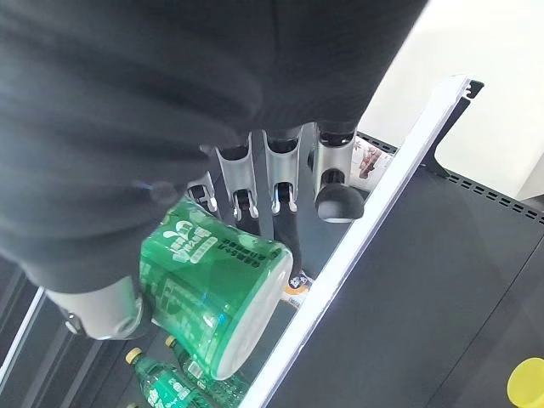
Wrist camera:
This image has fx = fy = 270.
Depth comparison of point column 350, row 388 and point column 98, row 253: the farther is point column 350, row 388.
Depth comparison of point column 386, row 314 and point column 223, row 374: the farther is point column 386, row 314.
Depth comparison of point column 121, row 333 and point column 92, row 26: the farther is point column 121, row 333.
Point column 450, row 195 sits 19.7 inches from the camera.
